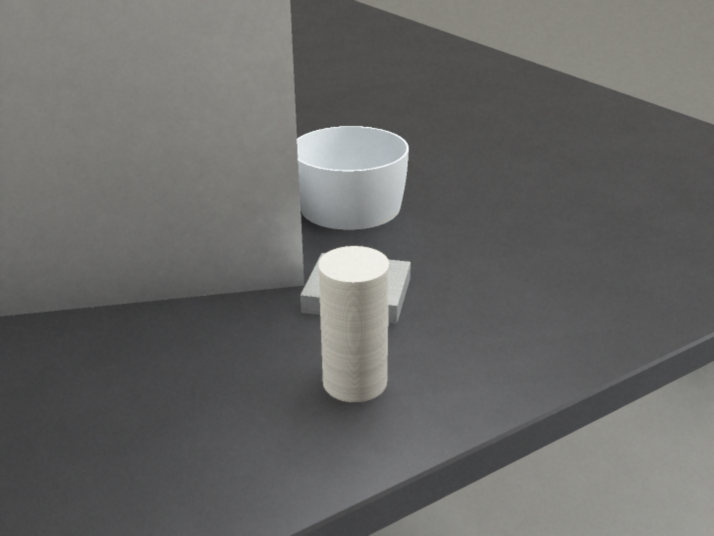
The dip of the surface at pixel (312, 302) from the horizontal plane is 90°.
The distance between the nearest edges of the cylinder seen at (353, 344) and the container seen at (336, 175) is 18 centimetres.
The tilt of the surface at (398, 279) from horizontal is 1°.
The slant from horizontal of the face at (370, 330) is 90°.
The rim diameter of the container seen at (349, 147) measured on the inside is 10 centimetres.
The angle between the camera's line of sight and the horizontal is 31°.
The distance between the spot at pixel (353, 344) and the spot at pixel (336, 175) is 23 centimetres.
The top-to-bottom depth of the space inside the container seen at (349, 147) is 5 centimetres.
